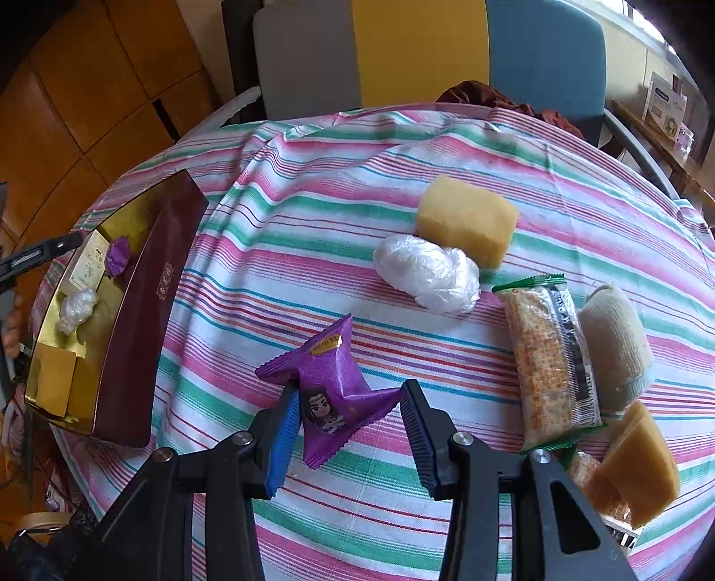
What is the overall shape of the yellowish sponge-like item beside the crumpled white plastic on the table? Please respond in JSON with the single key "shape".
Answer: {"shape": "rounded rectangular block"}
Which is nearer to us in this shot, the point at (178,132) or the white plastic wad at (423,271)?
Answer: The white plastic wad at (423,271).
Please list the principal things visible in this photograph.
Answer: The photograph shows gripper jaws, wrapped packets, crumpled white plastic, sponge-like items, an open container, a tablecloth and a chair.
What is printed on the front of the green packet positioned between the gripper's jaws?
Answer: The packet between the jaws is purple rather than green, and a cartoon face is printed on its front.
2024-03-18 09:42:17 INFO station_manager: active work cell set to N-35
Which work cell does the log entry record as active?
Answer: The log entry records the active work cell as N-35.
